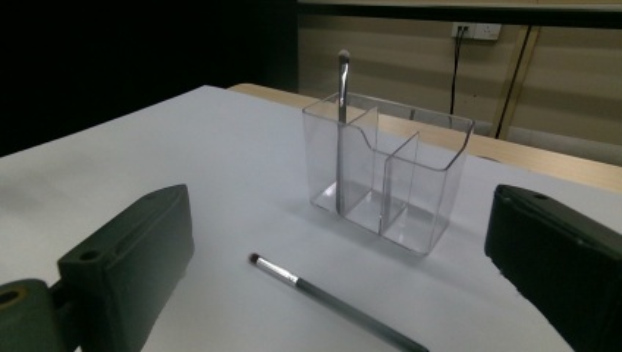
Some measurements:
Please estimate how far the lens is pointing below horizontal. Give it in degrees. 34
